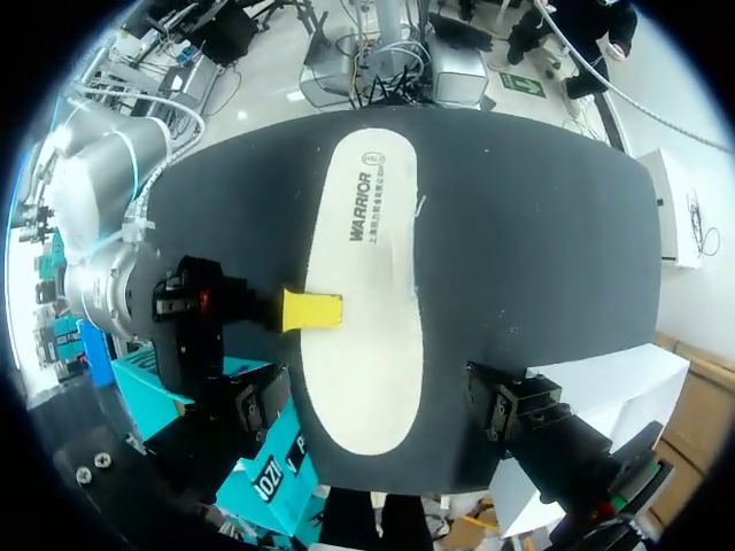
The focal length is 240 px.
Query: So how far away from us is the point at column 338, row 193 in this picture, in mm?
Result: 161
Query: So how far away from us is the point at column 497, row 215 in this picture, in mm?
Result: 286
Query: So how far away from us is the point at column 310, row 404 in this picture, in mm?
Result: 346
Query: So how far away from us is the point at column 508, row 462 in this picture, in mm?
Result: 284
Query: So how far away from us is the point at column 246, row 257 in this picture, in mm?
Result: 334
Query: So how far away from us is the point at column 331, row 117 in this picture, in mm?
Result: 297
